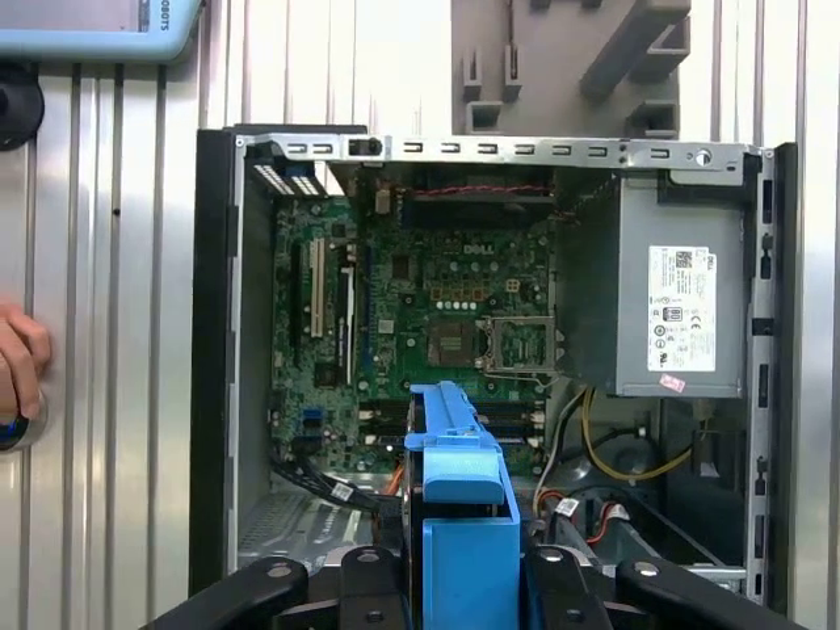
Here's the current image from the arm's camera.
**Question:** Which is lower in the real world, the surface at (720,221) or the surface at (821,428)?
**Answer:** The one that's lower is the surface at (821,428).

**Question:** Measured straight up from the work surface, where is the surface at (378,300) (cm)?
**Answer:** Measured up from the work surface, the surface at (378,300) is at 1.7 cm.

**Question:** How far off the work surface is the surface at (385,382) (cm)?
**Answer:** The surface at (385,382) is 1.9 cm above the work surface.

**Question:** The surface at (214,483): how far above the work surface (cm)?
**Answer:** Relative to the work surface, the height of the surface at (214,483) is 17.6 cm.

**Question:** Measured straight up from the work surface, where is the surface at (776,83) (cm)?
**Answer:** The surface at (776,83) is 0.0 cm above the work surface.

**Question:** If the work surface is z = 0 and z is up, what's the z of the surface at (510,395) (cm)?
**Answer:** Relative to the work surface, the height of the surface at (510,395) is 1.8 cm.

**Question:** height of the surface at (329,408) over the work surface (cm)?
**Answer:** Measured up from the work surface, the surface at (329,408) is at 1.9 cm.

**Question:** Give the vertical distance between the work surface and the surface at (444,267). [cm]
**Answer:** Measured up from the work surface, the surface at (444,267) is at 1.8 cm.

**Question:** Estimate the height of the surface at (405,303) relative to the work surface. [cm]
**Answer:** The surface at (405,303) is 1.8 cm above the work surface.

